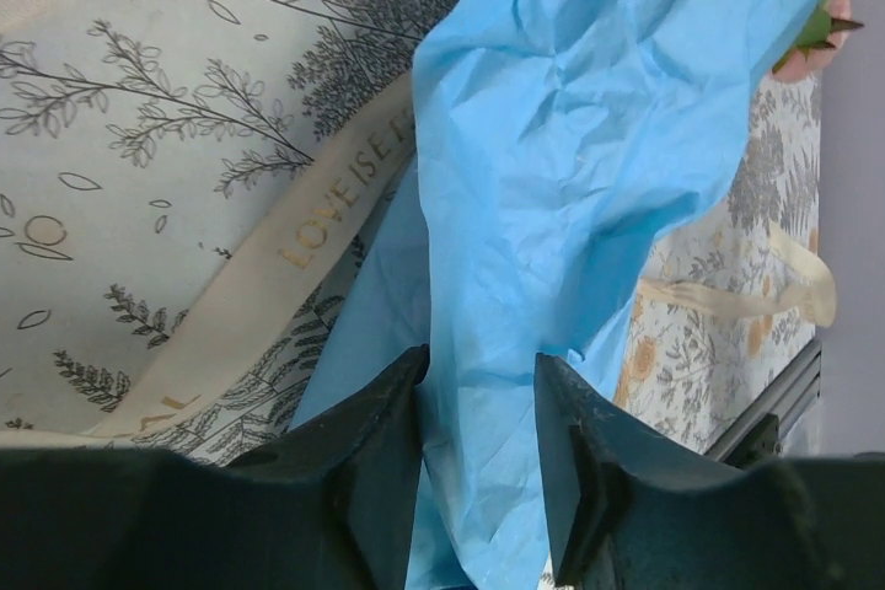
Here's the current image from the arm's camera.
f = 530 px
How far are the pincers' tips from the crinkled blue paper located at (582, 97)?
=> Something like 11.2 cm.
